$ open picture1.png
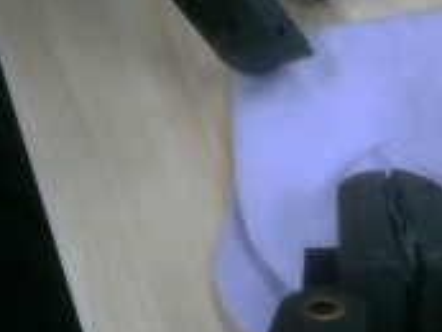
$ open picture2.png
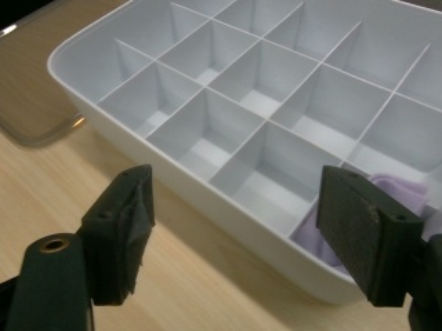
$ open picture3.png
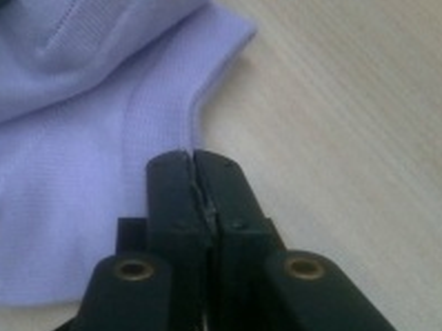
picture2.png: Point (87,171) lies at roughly 10.9 inches from the camera.
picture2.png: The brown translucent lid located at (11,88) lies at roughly 13.5 inches from the camera.
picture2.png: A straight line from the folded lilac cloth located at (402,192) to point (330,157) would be 1.9 inches long.
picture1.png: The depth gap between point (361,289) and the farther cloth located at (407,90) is 2.7 inches.
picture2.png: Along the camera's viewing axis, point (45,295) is 1.9 inches out.
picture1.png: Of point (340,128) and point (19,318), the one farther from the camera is point (19,318).
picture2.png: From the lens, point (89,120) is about 10.8 inches away.
